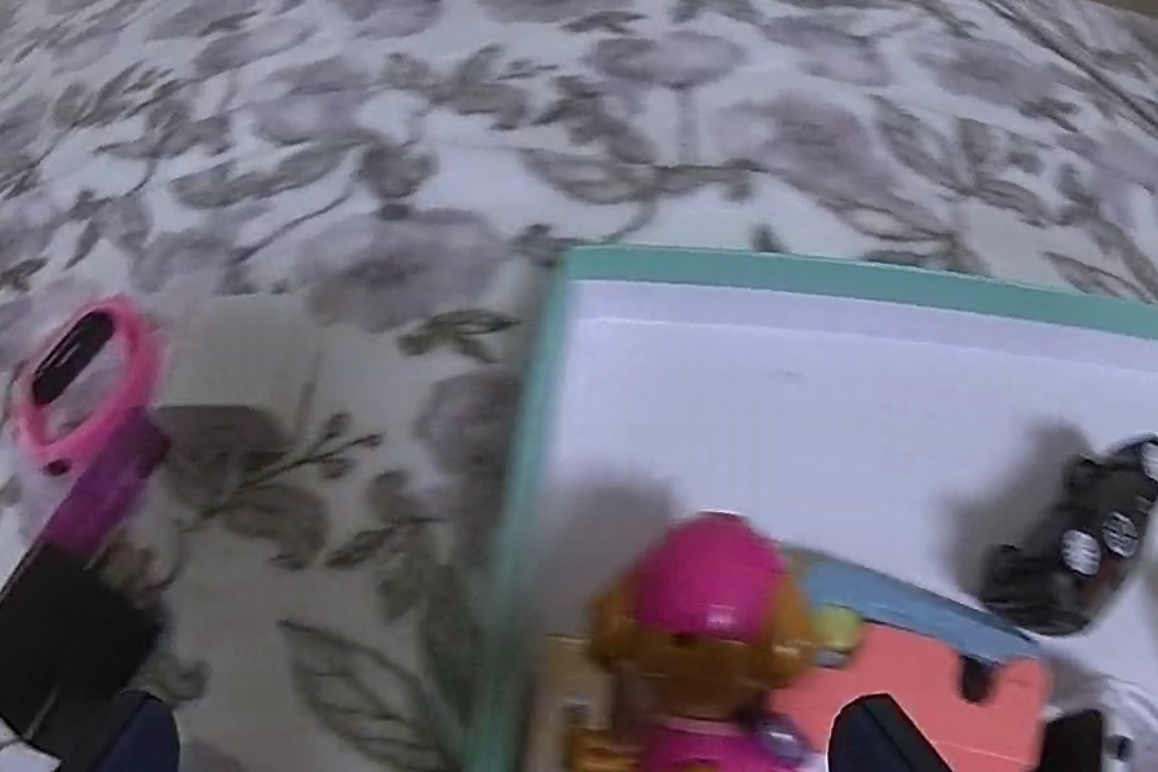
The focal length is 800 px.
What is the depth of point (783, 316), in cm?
22.9
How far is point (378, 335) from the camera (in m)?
0.255
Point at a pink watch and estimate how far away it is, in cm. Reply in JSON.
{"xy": [83, 386], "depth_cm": 26.5}
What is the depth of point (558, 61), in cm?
31.4
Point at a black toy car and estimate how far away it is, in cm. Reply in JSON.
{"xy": [1052, 583], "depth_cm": 15.6}
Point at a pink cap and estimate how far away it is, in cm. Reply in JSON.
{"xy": [708, 578], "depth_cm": 14.9}
